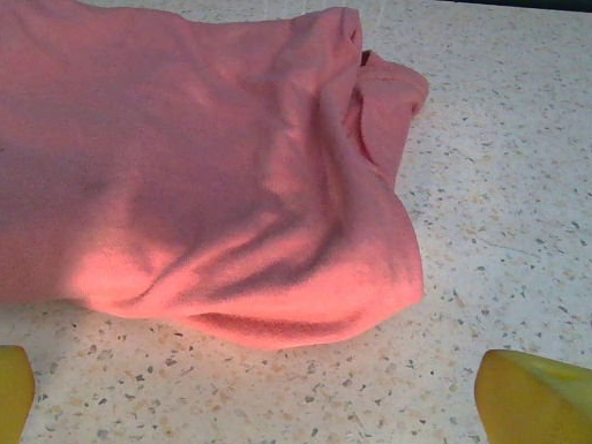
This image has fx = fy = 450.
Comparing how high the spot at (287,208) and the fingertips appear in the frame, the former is higher.
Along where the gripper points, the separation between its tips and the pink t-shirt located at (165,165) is 0.114 meters.
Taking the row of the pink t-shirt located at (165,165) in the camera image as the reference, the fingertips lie below it.
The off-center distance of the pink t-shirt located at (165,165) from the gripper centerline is 0.038 meters left.
